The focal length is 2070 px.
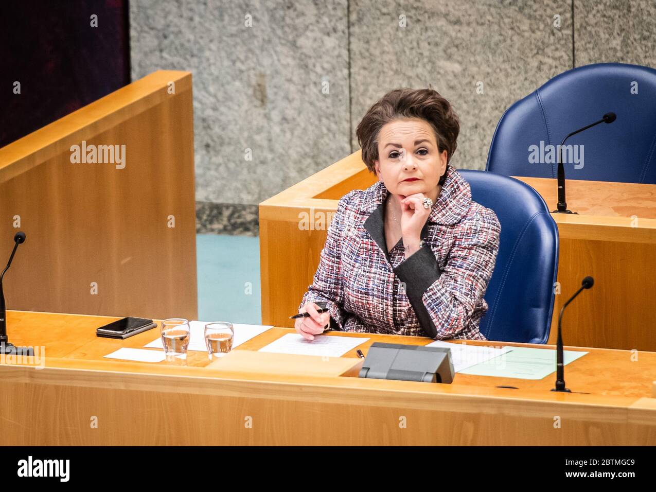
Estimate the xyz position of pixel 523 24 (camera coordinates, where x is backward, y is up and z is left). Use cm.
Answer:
(-1115, 119, -105)

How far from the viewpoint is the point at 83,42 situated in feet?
29.2

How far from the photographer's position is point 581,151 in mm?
8501

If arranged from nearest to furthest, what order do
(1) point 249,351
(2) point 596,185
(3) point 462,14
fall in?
(1) point 249,351 < (2) point 596,185 < (3) point 462,14

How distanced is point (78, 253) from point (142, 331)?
2.82 metres

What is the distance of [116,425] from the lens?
3730 millimetres

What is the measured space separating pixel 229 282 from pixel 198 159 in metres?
1.75

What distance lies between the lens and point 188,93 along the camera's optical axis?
29.8ft

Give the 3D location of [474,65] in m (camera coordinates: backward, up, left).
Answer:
(-11.44, 0.99, -0.81)

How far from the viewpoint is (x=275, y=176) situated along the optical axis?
12578 mm

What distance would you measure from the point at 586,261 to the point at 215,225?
6.79m

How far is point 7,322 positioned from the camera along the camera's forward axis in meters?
5.32

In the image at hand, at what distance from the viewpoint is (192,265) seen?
9.32 meters

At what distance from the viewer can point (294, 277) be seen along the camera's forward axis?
7.05 m

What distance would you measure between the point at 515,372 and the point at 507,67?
7065 millimetres

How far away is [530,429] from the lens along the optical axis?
3.30 metres

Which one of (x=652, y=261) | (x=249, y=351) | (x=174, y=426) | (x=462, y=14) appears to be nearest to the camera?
(x=174, y=426)

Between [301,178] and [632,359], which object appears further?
[301,178]

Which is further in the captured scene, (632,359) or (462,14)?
(462,14)

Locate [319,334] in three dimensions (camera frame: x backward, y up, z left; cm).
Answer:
(-505, -21, 2)

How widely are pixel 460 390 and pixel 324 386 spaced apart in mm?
238

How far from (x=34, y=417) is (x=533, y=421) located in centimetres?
102
